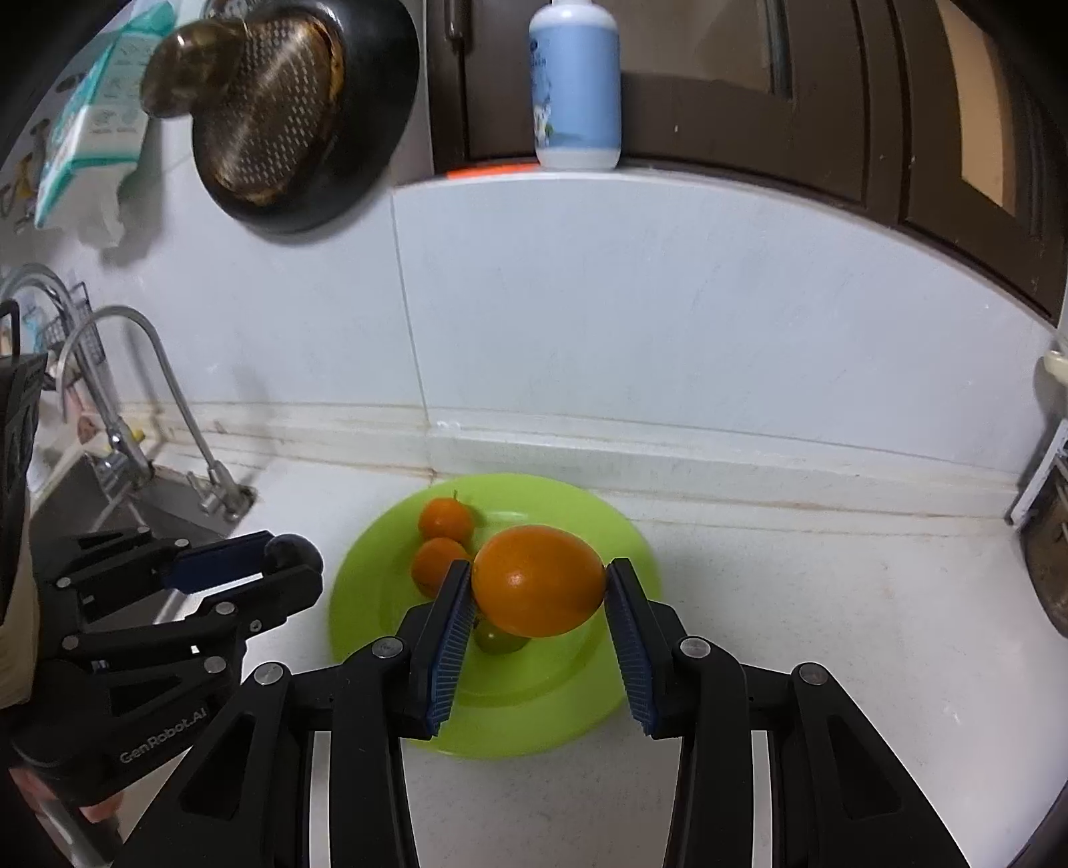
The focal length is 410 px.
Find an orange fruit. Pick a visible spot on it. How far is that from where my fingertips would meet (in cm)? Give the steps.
Where the fingertips would meet: pixel (542, 572), depth ≈ 12.9 cm
Orange fruit: pixel (535, 579), depth ≈ 10.1 cm
Forward = object depth − fingertip depth = 10.1 − 12.9 = -2.8 cm
Right of the fingertips ≈ -0.2 cm
Down from the fingertips ≈ -0.6 cm
Total distance = √(forward² + right² + down²) = √((-2.8)² + (-0.2)² + (-0.6)²) = 2.9 cm
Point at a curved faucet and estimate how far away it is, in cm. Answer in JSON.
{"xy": [224, 493], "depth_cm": 33.0}
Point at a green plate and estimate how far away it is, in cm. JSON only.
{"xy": [528, 700], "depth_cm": 20.2}
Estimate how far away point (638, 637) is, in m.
0.08
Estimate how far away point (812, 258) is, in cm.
20.7
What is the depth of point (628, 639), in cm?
8.4
